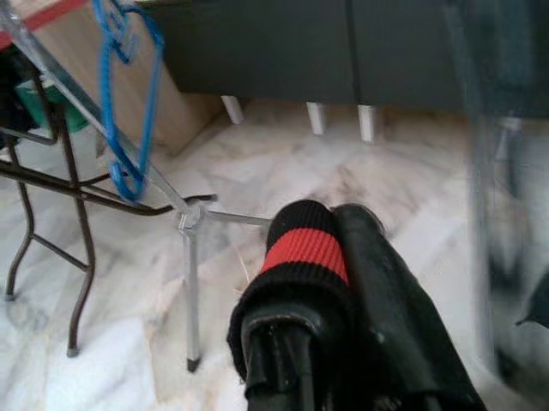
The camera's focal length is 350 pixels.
### Is pixel column 111, row 385 more remote from the camera than pixel column 93, row 315? Write 1 for yes and 0 for no.
0

### need distance pixel column 56, row 332 to pixel column 349, row 71
113.5 cm

### Give the depth of pixel column 83, row 217 relative to the camera.
90.1 cm

### Tell me the distance between pixel column 159, row 262 and pixel column 111, row 385.
36.2 cm

### What is the depth value of pixel column 56, row 332?
101.6 cm

### Tell me how far into the scene pixel column 159, row 262 sits, measured from the camera.
109.5 cm

